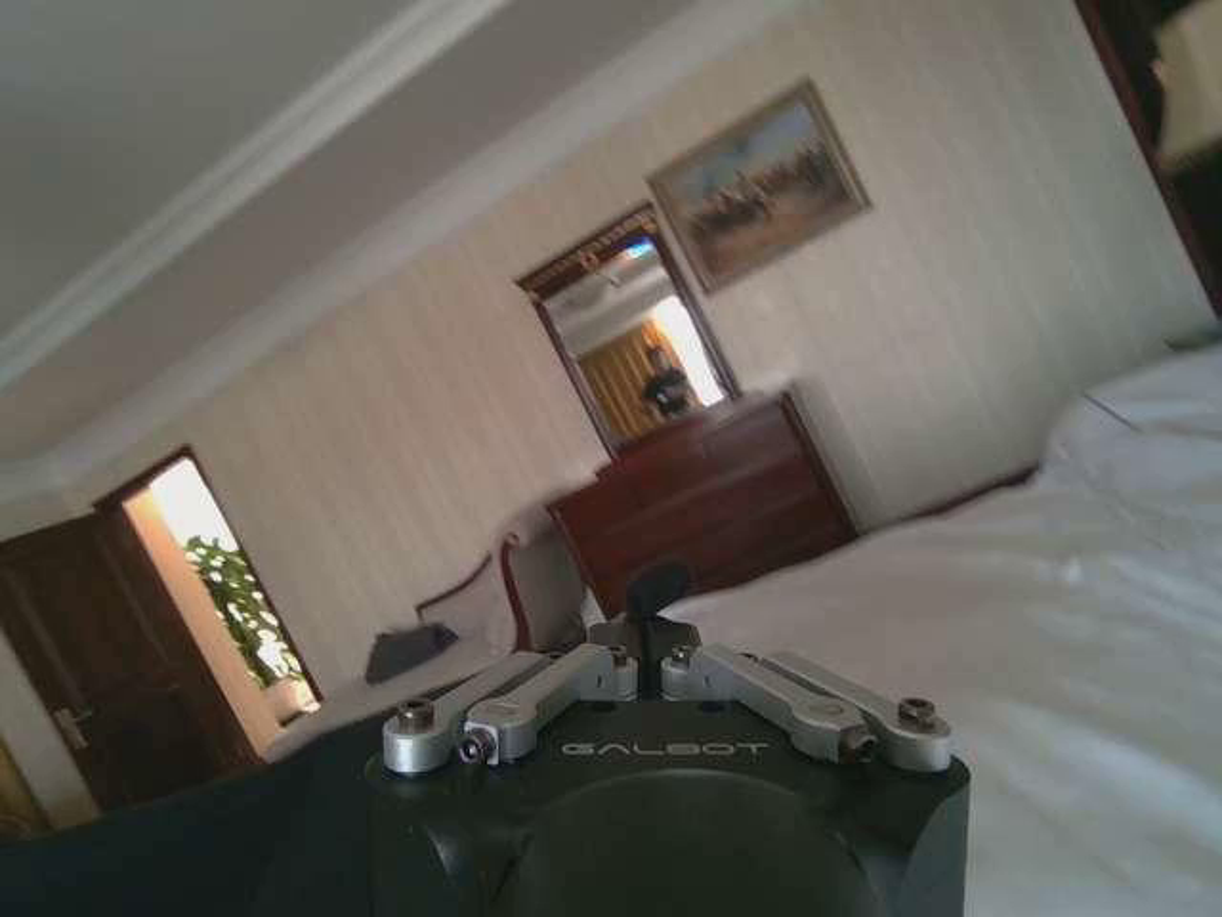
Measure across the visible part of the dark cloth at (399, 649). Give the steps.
Actual size ≈ 44.8 cm
Edge pixels: (366, 664), (449, 628)
Size in the image = √((449 − 366)² + (664 − 628)²) = 90 px
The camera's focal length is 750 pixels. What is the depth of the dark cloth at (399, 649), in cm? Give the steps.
Depth = focal length × actual size ÷ size in the image = 750 × 44.8 ÷ 90 = 373.3 cm
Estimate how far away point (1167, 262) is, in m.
2.890
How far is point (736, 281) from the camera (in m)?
3.373
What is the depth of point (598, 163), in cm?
344.7
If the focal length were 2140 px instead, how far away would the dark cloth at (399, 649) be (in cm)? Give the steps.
Depth = focal length × actual size ÷ size in the image = 2140 × 44.8 ÷ 90 = 1065.2 cm
